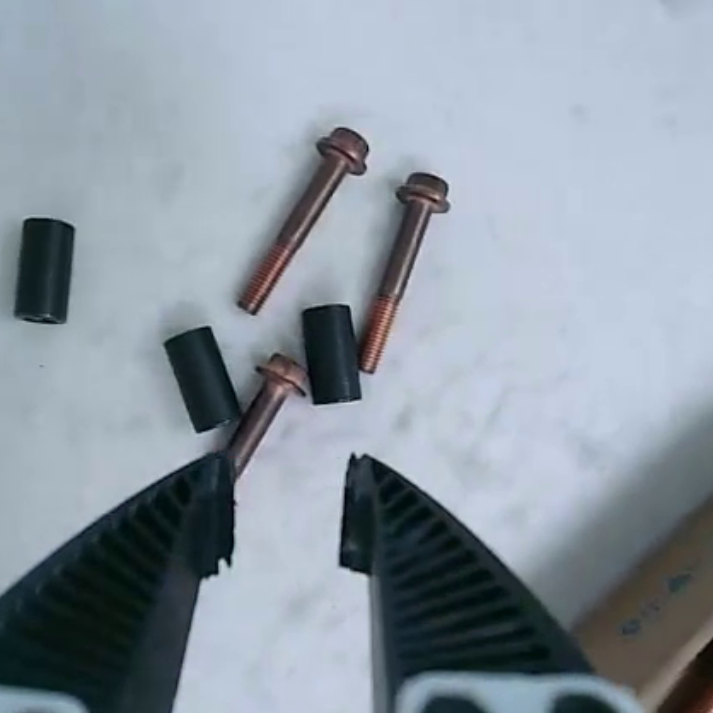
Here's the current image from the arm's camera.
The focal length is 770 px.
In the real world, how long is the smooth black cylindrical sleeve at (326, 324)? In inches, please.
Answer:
1.3 inches
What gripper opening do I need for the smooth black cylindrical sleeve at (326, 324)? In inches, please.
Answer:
0.7 inches
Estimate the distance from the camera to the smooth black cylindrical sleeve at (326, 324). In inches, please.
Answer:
10.3 inches
